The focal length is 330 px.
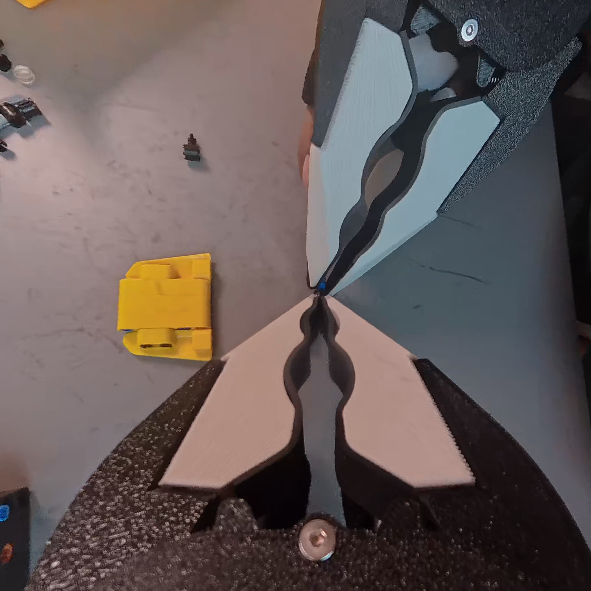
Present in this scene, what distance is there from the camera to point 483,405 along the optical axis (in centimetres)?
17.0

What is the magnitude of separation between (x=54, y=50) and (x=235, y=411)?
228 millimetres

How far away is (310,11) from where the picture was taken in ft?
0.801

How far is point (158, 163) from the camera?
0.191 m

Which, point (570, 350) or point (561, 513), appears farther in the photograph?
point (570, 350)

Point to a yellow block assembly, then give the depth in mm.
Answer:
(166, 307), 158 mm

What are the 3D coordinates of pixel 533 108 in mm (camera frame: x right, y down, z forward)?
(94, -73, 130)

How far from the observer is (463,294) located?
191 mm

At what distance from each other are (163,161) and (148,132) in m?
0.019

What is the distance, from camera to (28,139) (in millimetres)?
184

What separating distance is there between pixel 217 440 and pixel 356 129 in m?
0.118

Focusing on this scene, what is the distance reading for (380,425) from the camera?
0.236 feet

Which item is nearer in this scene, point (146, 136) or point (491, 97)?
point (491, 97)

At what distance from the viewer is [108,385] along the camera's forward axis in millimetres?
151

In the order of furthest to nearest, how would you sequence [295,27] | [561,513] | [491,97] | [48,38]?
[295,27] → [48,38] → [491,97] → [561,513]

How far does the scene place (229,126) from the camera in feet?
0.673

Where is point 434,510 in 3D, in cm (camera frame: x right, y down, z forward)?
(2.6, 4.0, 5.4)

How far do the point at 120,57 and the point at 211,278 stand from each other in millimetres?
137
